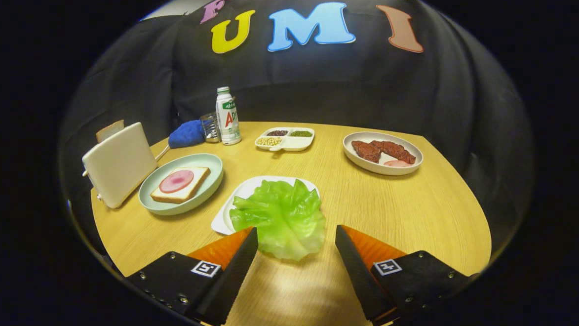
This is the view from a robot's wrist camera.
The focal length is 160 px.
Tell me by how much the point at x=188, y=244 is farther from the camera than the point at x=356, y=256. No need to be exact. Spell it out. eight centimetres
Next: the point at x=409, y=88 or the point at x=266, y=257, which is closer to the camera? the point at x=266, y=257
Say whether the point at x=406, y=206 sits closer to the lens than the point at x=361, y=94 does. yes
